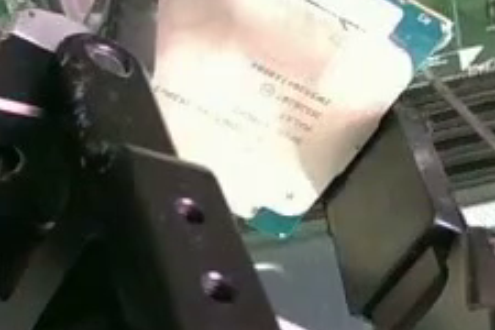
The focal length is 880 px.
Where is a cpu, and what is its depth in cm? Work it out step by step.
Location: (280, 71)
Endpoints: (159, 12), (371, 133)
Span in the image = √((371 - 159)² + (133 - 12)²) = 244 px
Actual span ≈ 4.2 cm
Distance from the camera = focal length · actual span / span in the image = 880 · 4.2 / 244 = 15.1 cm
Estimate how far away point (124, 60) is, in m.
0.118
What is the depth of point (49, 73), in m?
0.116
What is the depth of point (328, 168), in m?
0.156
